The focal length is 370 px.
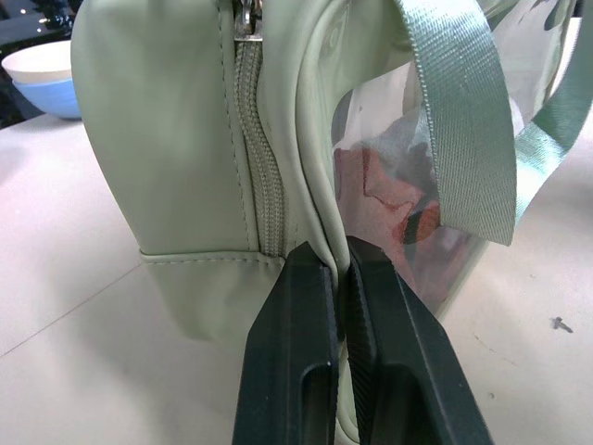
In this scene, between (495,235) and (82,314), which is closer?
(495,235)

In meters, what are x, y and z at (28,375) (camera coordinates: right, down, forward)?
(-0.139, 0.079, 0.186)

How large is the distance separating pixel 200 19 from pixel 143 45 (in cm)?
1.9

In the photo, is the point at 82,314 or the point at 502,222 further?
the point at 82,314

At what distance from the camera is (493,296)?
18.6 centimetres

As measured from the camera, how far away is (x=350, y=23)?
79 millimetres

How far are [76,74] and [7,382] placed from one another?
0.561 ft

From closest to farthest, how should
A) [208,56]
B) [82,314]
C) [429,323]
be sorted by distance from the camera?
[429,323] → [208,56] → [82,314]

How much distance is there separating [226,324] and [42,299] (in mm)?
158

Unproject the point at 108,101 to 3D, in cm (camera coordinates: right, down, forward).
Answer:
(-5.4, -3.5, 10.4)

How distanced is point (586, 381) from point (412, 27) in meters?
0.160

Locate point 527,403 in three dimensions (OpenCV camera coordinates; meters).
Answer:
(0.093, 0.073, 0.145)

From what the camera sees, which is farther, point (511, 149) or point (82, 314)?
point (82, 314)

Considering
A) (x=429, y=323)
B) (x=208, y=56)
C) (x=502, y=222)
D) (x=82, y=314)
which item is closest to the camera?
(x=429, y=323)

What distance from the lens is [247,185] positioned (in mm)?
103

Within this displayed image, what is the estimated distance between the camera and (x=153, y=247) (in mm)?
128

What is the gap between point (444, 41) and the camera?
85mm

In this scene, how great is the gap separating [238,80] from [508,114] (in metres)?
0.070

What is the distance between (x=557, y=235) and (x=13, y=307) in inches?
13.15

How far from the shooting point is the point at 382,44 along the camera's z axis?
3.50 inches

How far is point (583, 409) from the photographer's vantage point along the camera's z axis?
0.141 m

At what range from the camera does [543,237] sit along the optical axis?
21.2 cm

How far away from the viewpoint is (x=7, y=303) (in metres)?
0.229
